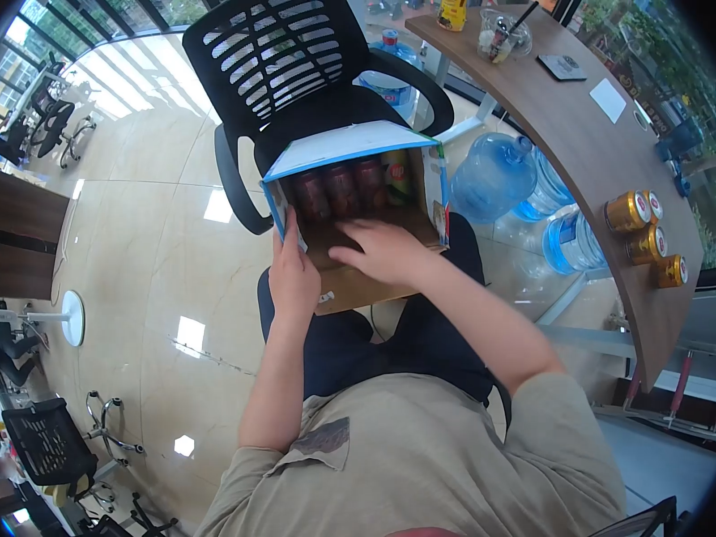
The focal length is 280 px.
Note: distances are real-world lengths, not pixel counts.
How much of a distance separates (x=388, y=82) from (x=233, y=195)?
2.506ft

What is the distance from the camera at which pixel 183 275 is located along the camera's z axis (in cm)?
116.2

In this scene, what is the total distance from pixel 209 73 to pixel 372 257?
59.7cm

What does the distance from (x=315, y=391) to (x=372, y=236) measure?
310 millimetres

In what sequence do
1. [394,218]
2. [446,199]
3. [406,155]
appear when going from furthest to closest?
[394,218]
[406,155]
[446,199]

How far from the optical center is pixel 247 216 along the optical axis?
22.85 inches

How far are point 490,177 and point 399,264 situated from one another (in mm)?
710

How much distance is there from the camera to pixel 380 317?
1.077 meters

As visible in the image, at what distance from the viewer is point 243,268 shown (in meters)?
1.168

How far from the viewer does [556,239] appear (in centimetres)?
97.1

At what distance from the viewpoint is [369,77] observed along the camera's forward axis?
891 mm

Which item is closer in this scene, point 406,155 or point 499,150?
point 406,155

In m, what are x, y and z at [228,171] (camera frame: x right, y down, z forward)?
(-0.304, -0.233, 0.574)

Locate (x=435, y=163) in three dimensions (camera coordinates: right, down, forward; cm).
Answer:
(11.6, -15.7, 37.8)

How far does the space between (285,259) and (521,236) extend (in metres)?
1.212

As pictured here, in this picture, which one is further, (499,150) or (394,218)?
(499,150)

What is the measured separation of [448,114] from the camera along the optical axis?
60.8cm

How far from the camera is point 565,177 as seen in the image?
1.204 feet

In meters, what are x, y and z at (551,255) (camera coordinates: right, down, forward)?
(0.886, -0.062, 1.027)

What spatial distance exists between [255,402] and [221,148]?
1.948ft

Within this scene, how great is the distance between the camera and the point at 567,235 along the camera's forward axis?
864 mm

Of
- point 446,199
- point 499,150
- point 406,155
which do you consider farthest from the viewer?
point 499,150
